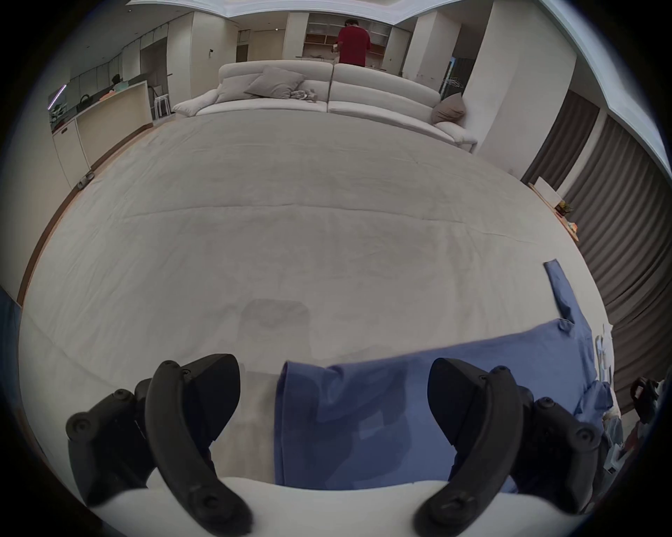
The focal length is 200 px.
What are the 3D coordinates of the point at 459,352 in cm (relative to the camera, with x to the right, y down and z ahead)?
(10.9, 7.4, 14.4)

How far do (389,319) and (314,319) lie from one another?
61 mm

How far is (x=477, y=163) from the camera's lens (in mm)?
578

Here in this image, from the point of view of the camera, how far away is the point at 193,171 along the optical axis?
0.795 feet

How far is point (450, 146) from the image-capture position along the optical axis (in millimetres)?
629

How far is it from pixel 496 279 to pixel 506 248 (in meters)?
0.105

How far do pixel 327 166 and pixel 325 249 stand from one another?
173mm

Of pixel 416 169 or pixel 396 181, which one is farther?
pixel 416 169

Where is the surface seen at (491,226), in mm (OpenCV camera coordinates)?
(285, -79, 286)

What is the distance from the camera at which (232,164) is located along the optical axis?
25.9 cm

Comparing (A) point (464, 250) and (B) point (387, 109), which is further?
(B) point (387, 109)

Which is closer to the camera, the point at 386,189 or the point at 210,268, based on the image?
the point at 210,268

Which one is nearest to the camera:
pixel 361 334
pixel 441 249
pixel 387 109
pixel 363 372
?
pixel 363 372

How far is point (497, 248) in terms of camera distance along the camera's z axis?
0.252 metres

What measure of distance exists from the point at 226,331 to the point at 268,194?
0.545 ft

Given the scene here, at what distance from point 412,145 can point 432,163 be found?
0.404ft

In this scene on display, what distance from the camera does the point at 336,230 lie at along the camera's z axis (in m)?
0.205

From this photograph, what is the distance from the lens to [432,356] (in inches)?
5.44

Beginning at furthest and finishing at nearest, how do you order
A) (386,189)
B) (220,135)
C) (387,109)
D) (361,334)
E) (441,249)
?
(387,109), (220,135), (386,189), (441,249), (361,334)

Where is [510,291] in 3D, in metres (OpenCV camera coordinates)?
(0.240, 0.031, 0.203)

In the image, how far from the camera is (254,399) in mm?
107

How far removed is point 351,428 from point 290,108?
168.1cm

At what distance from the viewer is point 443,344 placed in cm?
15.0
